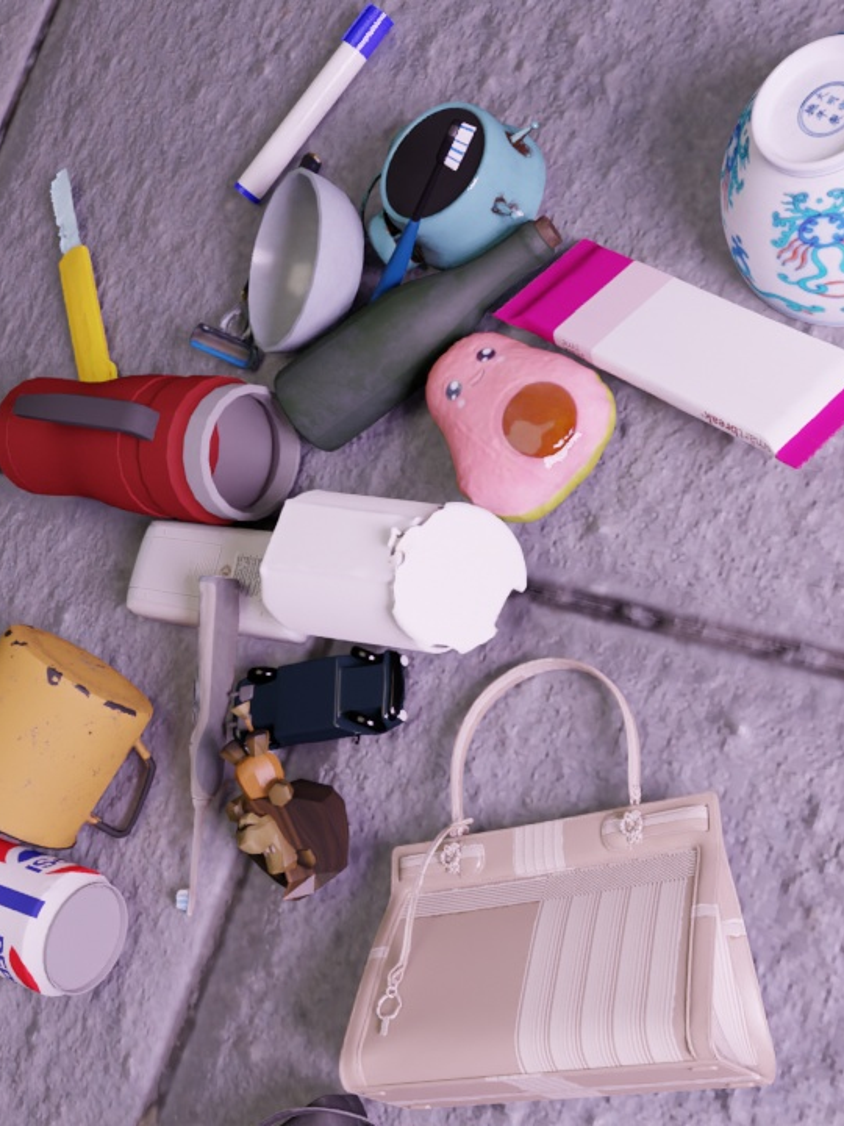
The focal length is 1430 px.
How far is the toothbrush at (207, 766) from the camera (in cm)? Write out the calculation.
Edge pixels: (222, 575), (194, 912)
True span across the view ~ 18.5 cm
Apparent span = sqrt((222 - 194)**2 + (912 - 575)**2) = 338 px
Depth = focal length * true span / apparent span = 1430 * 18.5 / 338 = 78.3 cm
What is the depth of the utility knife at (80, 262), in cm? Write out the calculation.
Edge pixels: (52, 179), (99, 382)
True span across the view ~ 14.6 cm
Apparent span = sqrt((99 - 52)**2 + (382 - 179)**2) = 208 px
Depth = focal length * true span / apparent span = 1430 * 14.6 / 208 = 100.4 cm
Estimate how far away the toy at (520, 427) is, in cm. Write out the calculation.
Edge pixels: (427, 409), (616, 409)
True span across the view ~ 9.6 cm
Apparent span = 616 - 427 = 189 px
Depth = focal length * true span / apparent span = 1430 * 9.6 / 189 = 72.6 cm
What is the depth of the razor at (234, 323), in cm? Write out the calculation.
Edge pixels: (321, 163), (201, 352)
True span across the view ~ 13.9 cm
Apparent span = sqrt((321 - 201)**2 + (352 - 163)**2) = 224 px
Depth = focal length * true span / apparent span = 1430 * 13.9 / 224 = 88.7 cm
